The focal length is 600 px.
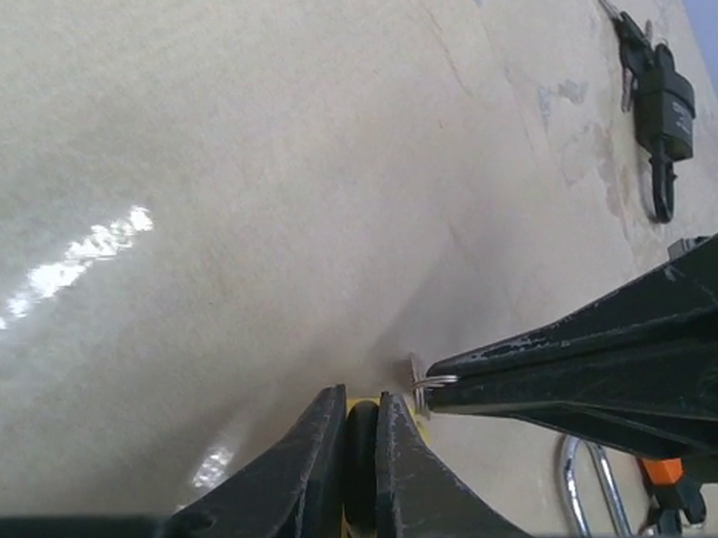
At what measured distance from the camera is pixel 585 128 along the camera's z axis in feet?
1.16

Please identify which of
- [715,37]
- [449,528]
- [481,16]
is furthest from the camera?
[715,37]

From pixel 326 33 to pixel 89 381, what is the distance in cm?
14.6

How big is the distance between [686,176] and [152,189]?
17.43 inches

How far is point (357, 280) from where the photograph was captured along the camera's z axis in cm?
21.0

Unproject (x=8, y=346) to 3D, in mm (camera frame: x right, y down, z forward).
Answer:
(-78, 17, 136)

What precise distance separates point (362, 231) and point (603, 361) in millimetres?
100

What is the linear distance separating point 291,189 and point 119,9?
6.8cm

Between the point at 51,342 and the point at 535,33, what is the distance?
0.29m

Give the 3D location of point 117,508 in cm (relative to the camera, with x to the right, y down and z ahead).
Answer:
(-5.8, 5.8, 14.4)

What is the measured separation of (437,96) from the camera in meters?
0.26

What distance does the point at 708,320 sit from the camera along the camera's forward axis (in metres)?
0.13

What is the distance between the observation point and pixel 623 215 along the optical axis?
0.37 metres

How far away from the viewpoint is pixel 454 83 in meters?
0.27

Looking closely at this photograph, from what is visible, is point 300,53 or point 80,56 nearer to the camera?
point 80,56

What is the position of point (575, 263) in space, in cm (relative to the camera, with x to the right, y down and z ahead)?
(11.8, -0.3, 31.9)

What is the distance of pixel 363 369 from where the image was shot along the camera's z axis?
20.4 centimetres

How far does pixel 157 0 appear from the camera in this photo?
0.587 ft

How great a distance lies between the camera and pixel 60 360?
14.3cm

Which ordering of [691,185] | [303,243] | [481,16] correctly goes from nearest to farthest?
[303,243]
[481,16]
[691,185]

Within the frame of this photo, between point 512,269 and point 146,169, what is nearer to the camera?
point 146,169

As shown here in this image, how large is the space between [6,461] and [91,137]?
0.08 metres
